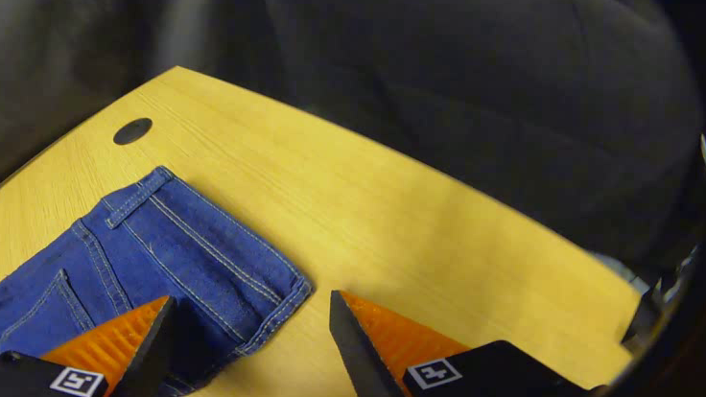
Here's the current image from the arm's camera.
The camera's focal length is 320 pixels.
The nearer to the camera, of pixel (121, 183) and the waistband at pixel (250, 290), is the waistband at pixel (250, 290).
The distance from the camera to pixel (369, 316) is thirteen centimetres.
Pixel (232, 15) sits forty-seven centimetres from the camera.
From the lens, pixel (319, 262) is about twenty centimetres away.
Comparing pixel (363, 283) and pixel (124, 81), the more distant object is pixel (124, 81).
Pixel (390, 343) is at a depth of eleven centimetres.
